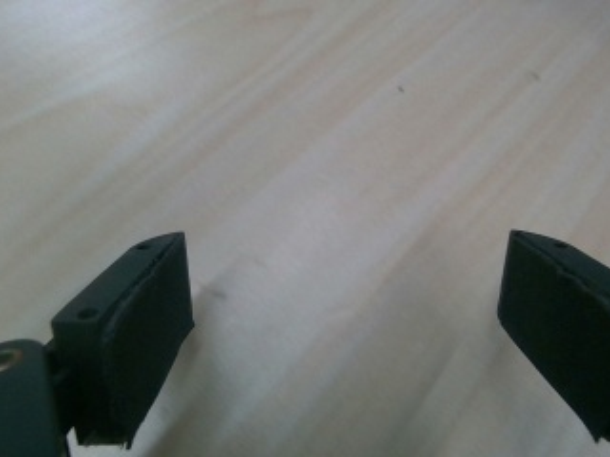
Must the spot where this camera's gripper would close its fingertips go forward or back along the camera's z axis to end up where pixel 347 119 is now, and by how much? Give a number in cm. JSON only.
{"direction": "forward", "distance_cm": 3.5}

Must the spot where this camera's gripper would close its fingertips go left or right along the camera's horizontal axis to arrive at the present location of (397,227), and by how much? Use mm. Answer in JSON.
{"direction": "right", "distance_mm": 19}

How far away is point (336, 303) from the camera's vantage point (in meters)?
0.117

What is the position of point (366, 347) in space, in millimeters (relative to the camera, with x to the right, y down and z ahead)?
(17, 32, 113)

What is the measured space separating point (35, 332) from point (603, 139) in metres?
0.197

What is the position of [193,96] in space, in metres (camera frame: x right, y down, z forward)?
(-0.040, -0.048, 0.148)

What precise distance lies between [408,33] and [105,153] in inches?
5.06

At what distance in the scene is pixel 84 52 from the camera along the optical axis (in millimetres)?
155

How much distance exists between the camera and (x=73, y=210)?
12.5 cm

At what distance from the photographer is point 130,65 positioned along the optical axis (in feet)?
0.503

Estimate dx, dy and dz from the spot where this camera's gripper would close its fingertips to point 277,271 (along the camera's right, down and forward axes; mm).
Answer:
(-18, 5, 7)

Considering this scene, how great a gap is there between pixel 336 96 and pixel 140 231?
8.4 cm

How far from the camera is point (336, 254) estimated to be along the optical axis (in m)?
0.124

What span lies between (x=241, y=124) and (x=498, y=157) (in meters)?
0.091

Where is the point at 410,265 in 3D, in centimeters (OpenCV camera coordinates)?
(3.2, 1.1, 12.4)

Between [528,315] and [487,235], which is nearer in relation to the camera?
[528,315]

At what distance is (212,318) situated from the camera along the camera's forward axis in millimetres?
113

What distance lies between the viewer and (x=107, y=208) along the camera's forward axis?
0.414 feet

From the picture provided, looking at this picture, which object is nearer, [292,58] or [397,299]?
[397,299]

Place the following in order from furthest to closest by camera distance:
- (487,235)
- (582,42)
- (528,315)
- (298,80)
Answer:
(582,42) > (298,80) > (487,235) > (528,315)

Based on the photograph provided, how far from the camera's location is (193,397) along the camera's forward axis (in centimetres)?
10.4

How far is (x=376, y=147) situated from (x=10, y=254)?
0.118 metres

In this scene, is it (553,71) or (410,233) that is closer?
(410,233)

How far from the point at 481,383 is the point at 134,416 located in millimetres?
87

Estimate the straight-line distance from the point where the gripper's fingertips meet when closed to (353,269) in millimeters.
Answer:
11

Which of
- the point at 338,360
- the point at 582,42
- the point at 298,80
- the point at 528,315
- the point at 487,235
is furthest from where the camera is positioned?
the point at 582,42

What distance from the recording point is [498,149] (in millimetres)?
147
